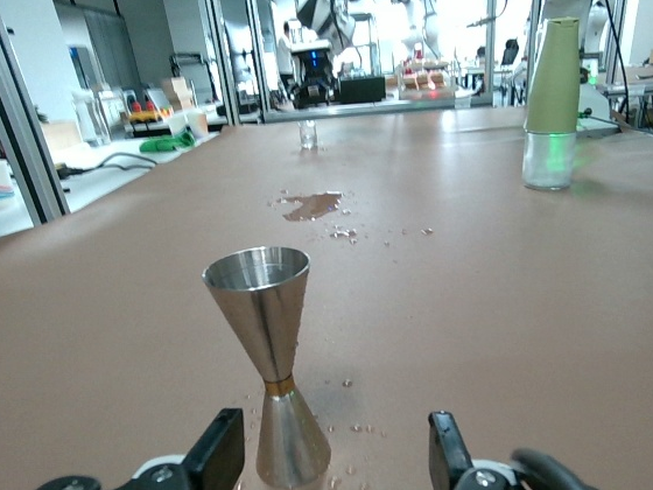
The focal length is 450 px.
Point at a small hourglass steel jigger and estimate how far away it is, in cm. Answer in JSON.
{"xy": [271, 369], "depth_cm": 21.7}
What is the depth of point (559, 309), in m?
0.372
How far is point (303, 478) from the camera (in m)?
0.235
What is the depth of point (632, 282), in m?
0.404
